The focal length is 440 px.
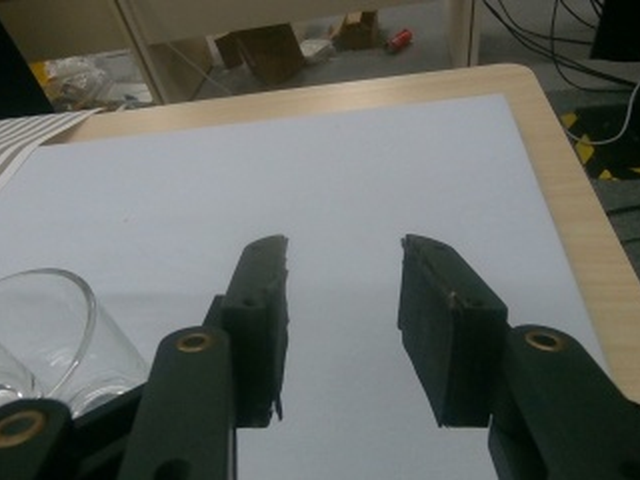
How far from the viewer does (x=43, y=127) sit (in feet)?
1.649

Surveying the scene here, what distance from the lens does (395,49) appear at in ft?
6.469

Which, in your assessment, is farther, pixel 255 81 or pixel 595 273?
pixel 255 81

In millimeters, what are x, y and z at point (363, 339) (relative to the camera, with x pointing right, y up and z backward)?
(21, -50, -219)

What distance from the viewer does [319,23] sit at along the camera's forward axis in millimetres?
2195

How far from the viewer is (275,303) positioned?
0.255ft

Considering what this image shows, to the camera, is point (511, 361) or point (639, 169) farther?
point (639, 169)

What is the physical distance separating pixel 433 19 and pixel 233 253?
226.3 centimetres

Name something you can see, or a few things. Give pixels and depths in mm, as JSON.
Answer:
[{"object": "bare white sheet", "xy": [363, 171], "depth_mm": 311}]

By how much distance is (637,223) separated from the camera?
1072mm

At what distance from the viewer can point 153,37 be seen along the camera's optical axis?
1622 mm

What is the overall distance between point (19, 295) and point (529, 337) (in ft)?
0.591

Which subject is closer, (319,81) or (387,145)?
(387,145)

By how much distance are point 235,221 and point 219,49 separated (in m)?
2.079

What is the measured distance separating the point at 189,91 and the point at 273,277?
6.816 ft

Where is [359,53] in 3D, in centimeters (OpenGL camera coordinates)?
(18.1, 87.7, -204.0)

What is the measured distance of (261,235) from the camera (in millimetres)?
283

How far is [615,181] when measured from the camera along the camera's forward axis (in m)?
1.182
